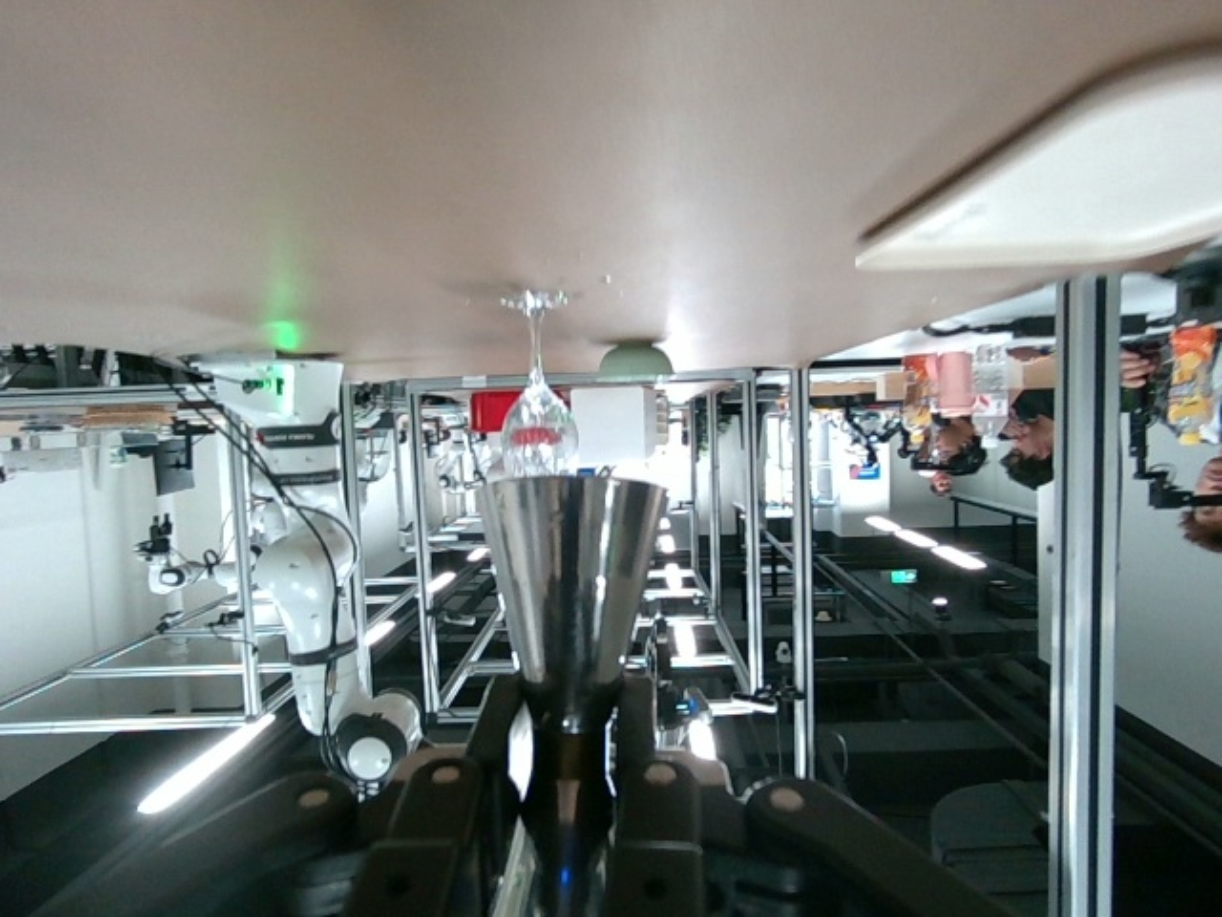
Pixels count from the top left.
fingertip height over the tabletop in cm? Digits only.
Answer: 19.3
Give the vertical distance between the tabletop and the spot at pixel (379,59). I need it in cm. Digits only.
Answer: 0.0
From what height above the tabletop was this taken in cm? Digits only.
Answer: 12.1
